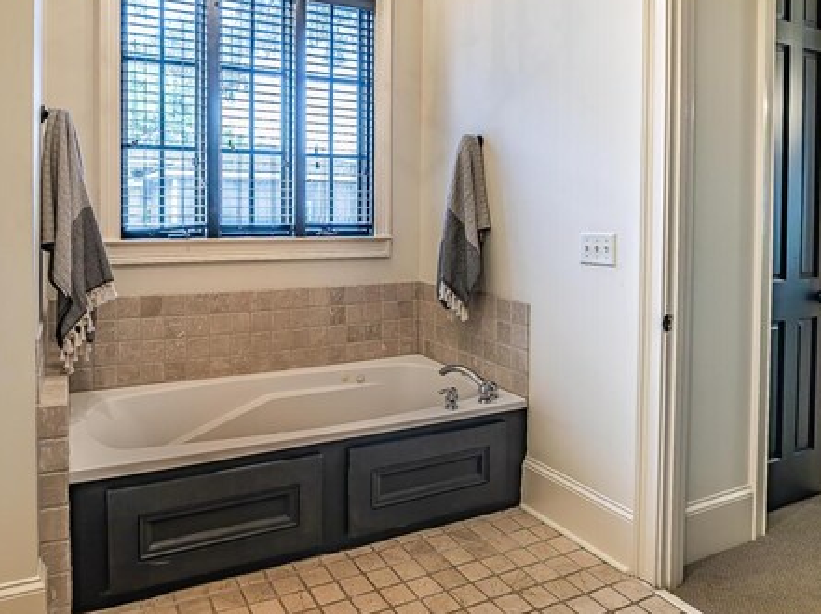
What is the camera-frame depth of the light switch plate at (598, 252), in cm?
220.9
